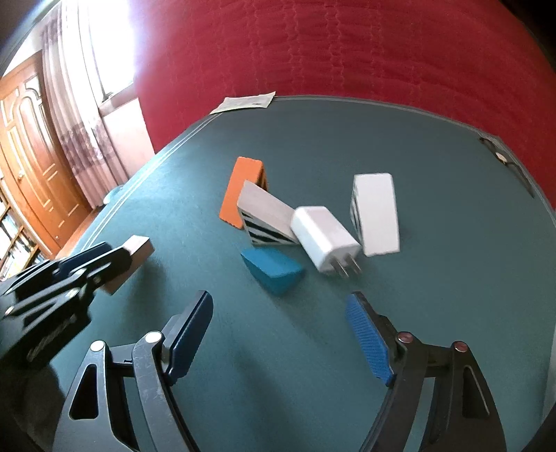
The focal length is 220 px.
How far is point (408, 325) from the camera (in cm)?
10.9
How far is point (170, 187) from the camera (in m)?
0.244
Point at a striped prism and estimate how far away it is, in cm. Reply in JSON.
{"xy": [266, 219], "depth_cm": 14.9}
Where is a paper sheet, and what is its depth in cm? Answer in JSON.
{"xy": [245, 102], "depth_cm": 43.4}
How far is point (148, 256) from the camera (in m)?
0.160
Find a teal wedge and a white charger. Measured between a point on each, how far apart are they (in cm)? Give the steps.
Teal wedge: at (272, 269), depth: about 12.5 cm
White charger: at (324, 236), depth: about 13.0 cm
Difference in the image plane: about 3.7 cm
Depth difference = 13.0 - 12.5 = 0.5 cm
Distance = sqrt(difference in the image plane^2 + depth difference^2) = sqrt(3.7^2 + 0.5^2) = 3.7 cm
